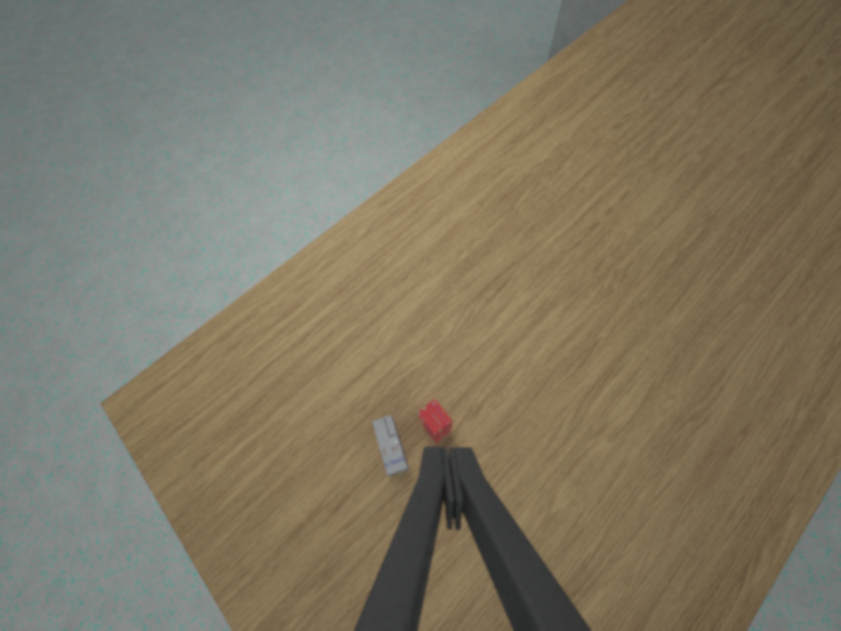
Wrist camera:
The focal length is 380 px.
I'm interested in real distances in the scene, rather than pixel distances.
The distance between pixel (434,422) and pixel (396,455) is 0.08 m.
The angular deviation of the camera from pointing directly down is 25 degrees.
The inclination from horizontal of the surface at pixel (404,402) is 0 degrees.
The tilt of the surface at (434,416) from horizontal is 0 degrees.
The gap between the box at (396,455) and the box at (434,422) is 0.03 m.
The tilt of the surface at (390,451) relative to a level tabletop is 0 degrees.
